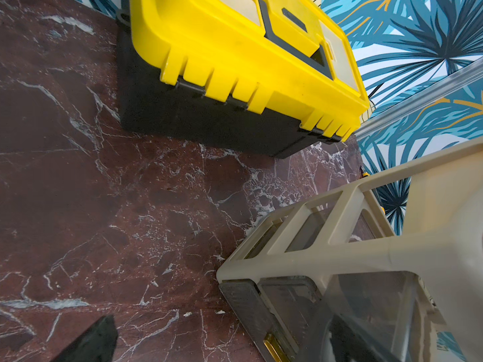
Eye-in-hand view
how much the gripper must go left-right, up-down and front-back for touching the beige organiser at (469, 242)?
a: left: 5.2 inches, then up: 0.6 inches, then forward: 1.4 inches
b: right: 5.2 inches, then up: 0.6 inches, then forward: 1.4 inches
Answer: b
